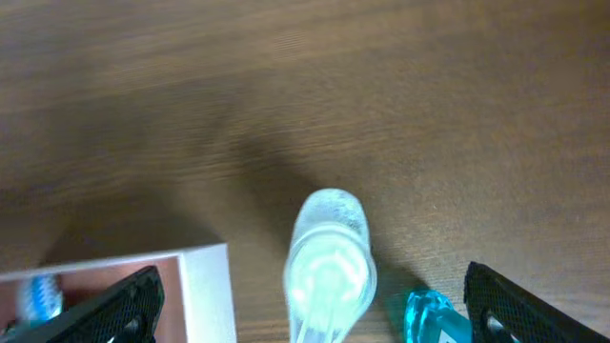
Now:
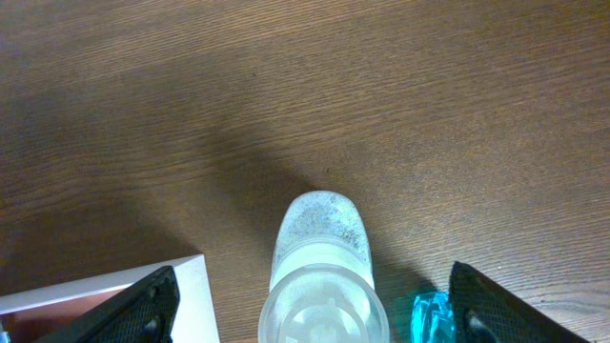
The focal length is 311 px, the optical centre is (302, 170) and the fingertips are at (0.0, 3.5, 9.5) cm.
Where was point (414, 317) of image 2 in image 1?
[407, 313]
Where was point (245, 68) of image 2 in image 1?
[274, 86]
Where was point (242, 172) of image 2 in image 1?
[265, 175]
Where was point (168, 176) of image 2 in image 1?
[201, 174]
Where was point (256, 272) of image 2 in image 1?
[271, 262]
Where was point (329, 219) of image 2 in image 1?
[338, 210]
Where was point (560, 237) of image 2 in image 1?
[542, 251]
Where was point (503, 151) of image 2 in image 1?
[495, 171]
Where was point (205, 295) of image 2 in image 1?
[224, 280]
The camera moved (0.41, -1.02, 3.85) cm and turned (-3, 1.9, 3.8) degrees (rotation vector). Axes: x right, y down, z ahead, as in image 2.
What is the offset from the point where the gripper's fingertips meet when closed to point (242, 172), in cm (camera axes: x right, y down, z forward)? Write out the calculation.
Same point in image 1: (265, 175)
Lens distortion: small
Corrected for the turn = (265, 175) rotated by (3, -1.9, -3.8) degrees = (254, 162)
Disparity in x = 254 - 242 = 12 px
Pixels from centre = 254 - 302 = -48 px
Depth = (focal length * move right - pixels from centre * move ahead) / disparity = (311 * 0.41 - (-48) * 3.85) / 12 = (127.51 - (-184.8)) / 12 = 312.31 / 12 = 26.0 cm
Right of the camera = (x - centre x) * depth / focal length = (242 - 302) * 26.0 / 311 = -5.0 cm
Down from the camera = (y - centre y) * depth / focal length = (172 - 170) * 26.0 / 311 = 0.2 cm
From the fingertips = (right, down, depth) - fingertips = (-5.0, 0.2, 26.0) - (0.0, 3.5, 9.5) = (-5.0, -3.3, 16.5) cm
Between the fingers? no
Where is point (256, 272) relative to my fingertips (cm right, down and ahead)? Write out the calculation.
Same point in image 1: (271, 262)
Lens distortion: small
Corrected for the turn = (271, 262) rotated by (3, -1.9, -3.8) degrees = (267, 247)
Disparity in y = 247 - 272 = -25 px
Pixels from centre = 247 - 170 = 77 px
Depth = (focal length * move down - pixels from centre * move ahead) / disparity = (311 * (-1.02) - 77 * 3.85) / (-25) = (-317.22 - 296.45) / (-25) = -613.67 / (-25) = 24.5 cm
Right of the camera = (x - centre x) * depth / focal length = (256 - 302) * 24.5 / 311 = -3.6 cm
Down from the camera = (y - centre y) * depth / focal length = (272 - 170) * 24.5 / 311 = 8.0 cm
From the fingertips = (right, down, depth) - fingertips = (-3.6, 8.0, 24.5) - (0.0, 3.5, 9.5) = (-3.6, 4.5, 15.0) cm
Between the fingers? no
